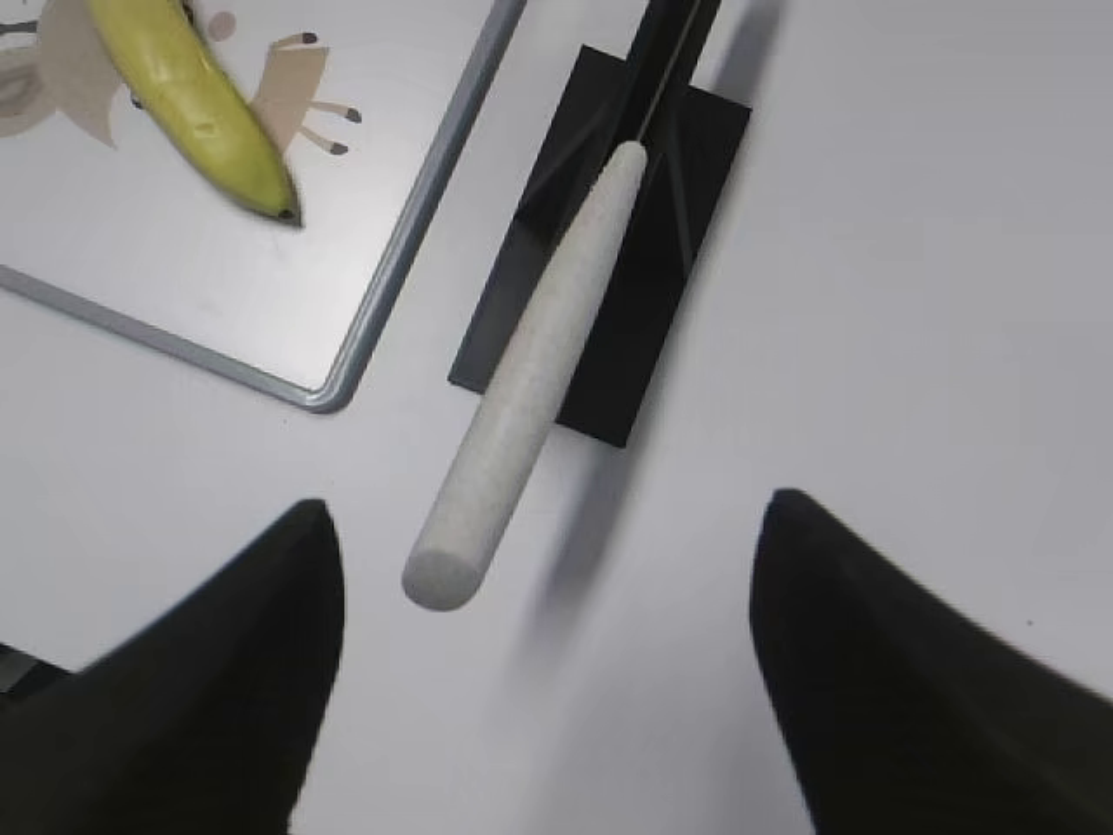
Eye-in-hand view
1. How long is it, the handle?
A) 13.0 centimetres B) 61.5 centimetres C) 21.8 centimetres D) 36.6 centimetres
A
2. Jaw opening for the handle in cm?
1.8 centimetres
